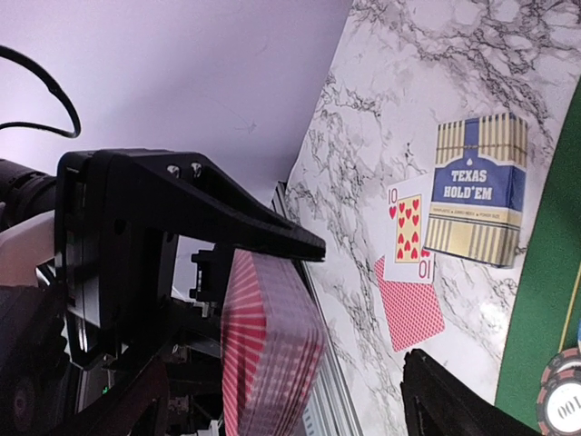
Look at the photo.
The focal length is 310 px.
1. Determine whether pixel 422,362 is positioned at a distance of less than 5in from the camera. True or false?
true
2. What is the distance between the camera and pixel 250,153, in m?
~0.566m
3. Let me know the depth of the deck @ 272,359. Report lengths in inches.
~2.6in
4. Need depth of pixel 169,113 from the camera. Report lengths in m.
~0.489m
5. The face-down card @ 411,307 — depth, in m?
~0.230m
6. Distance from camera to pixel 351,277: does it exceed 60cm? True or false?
false
